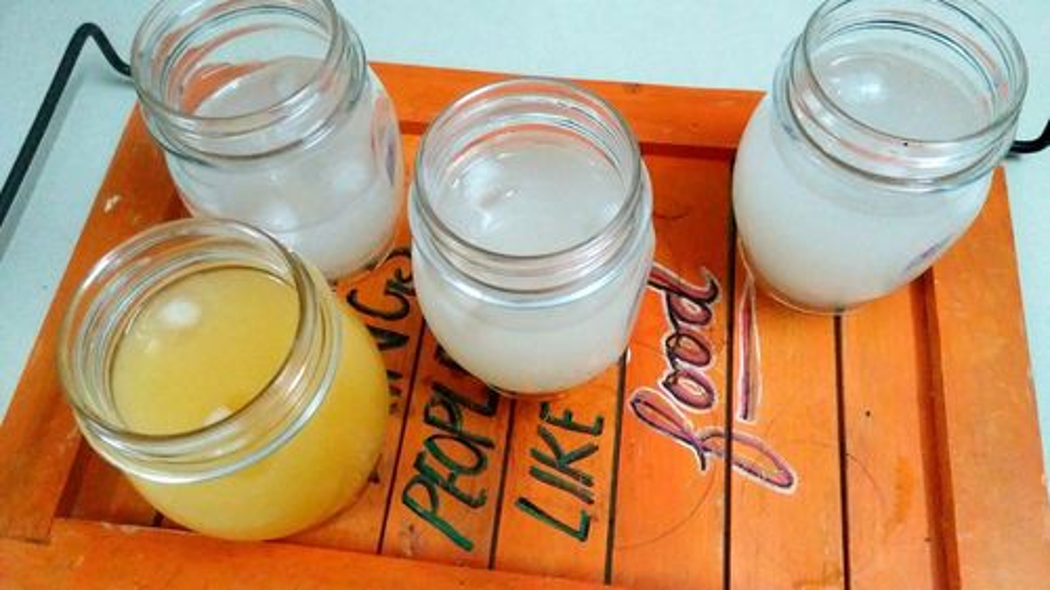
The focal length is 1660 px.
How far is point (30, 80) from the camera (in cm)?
78.7
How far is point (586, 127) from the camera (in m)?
0.557
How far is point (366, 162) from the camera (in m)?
0.585
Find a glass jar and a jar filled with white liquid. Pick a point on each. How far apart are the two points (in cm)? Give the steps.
Glass jar: pixel (223, 381), depth ≈ 51.6 cm
Jar filled with white liquid: pixel (532, 232), depth ≈ 55.2 cm
Offset in the image plane ≈ 10.7 cm
Depth offset = 55.2 - 51.6 = 3.6 cm
Straight-line distance = sqrt(offset in the image plane^2 + depth offset^2) = sqrt(10.7^2 + 3.6^2) = 11.3 cm
